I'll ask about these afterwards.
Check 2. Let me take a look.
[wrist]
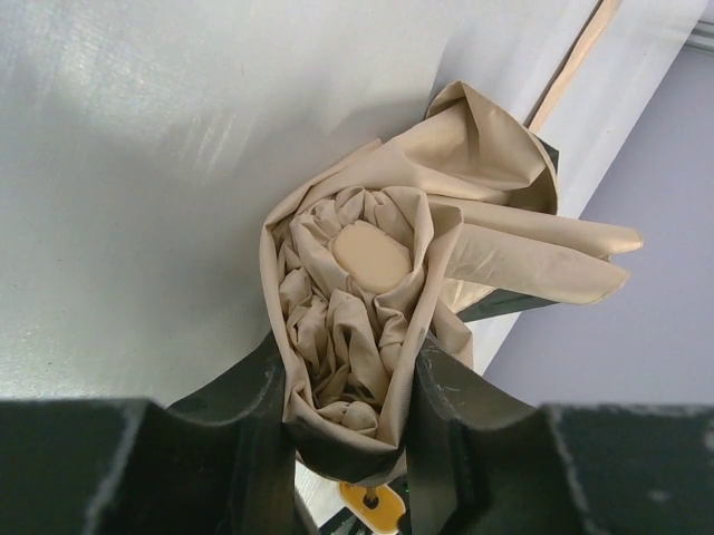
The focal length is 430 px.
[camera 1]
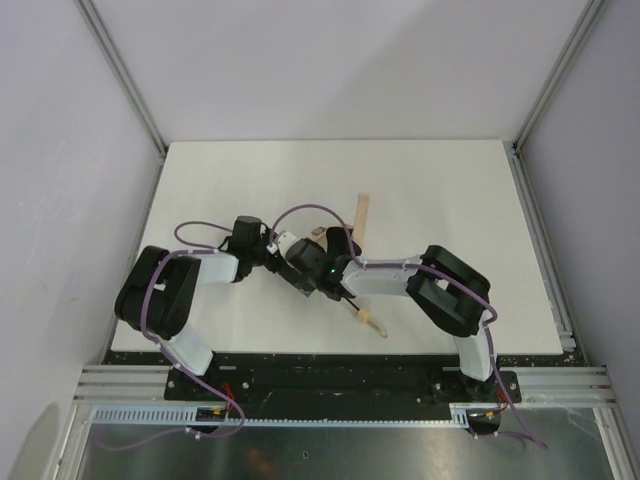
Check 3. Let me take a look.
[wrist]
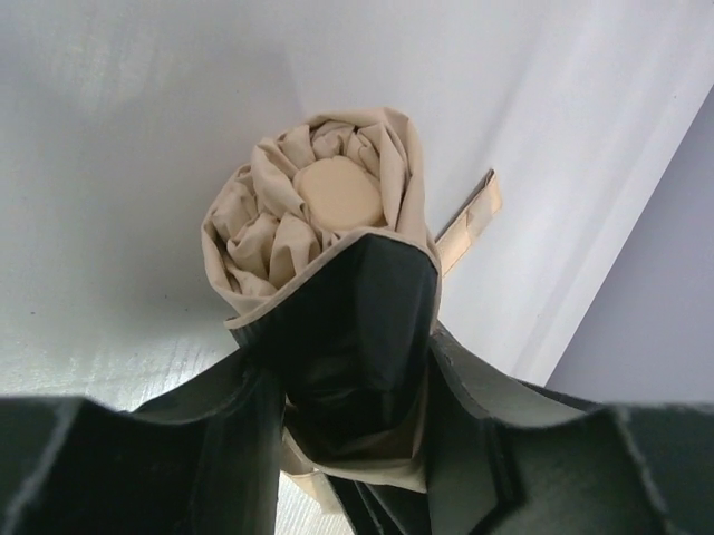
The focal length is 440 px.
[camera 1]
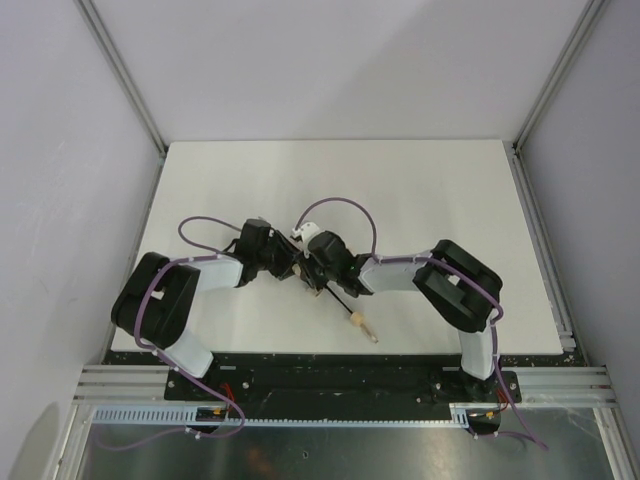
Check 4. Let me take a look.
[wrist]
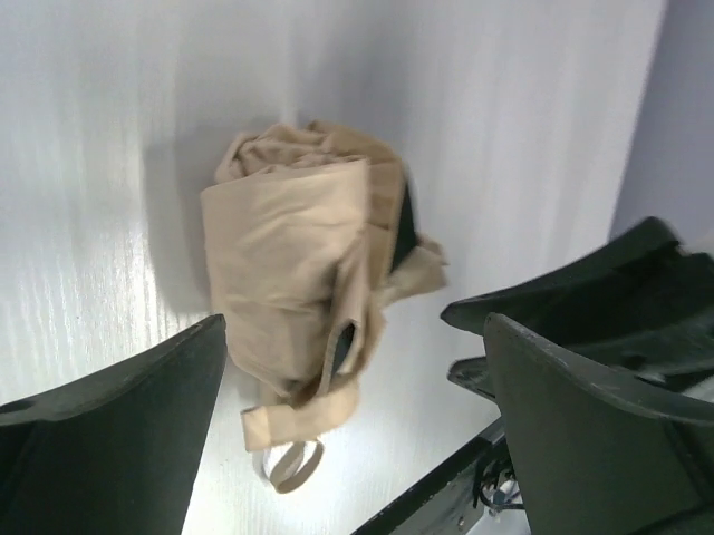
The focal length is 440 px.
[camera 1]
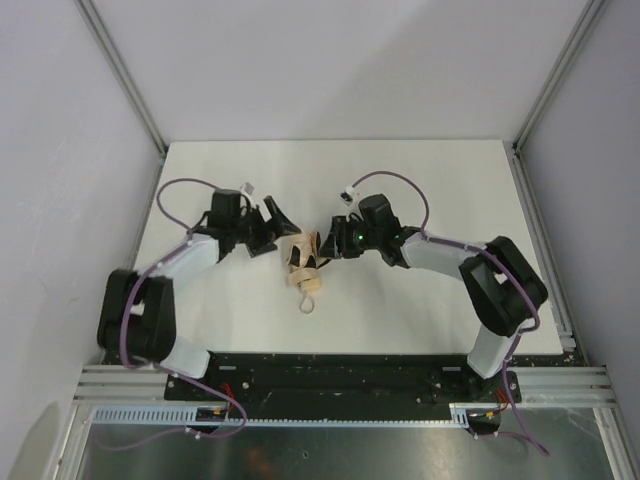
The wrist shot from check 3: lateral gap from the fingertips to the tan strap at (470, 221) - right: 6.1 cm
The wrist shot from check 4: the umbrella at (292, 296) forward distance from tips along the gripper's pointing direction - 2.3 cm
